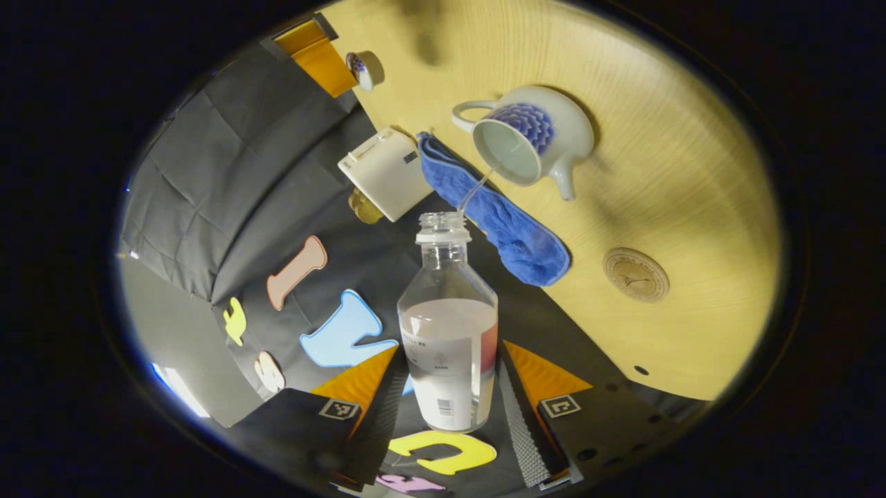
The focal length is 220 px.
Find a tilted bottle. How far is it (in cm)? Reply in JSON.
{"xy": [448, 346], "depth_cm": 9.9}
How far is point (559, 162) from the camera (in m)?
0.120
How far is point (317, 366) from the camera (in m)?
0.537
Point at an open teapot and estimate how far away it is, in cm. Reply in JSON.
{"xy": [529, 138], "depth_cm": 10.4}
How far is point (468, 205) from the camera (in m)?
0.437
